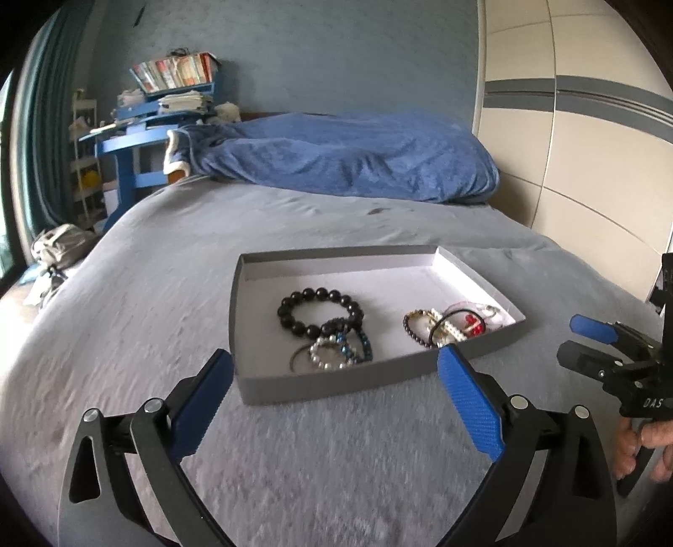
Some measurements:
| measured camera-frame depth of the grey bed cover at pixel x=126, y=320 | 21.5 cm |
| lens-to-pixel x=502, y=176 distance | 146.8 cm |
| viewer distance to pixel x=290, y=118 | 105.6 cm |
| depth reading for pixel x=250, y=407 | 16.6 cm |
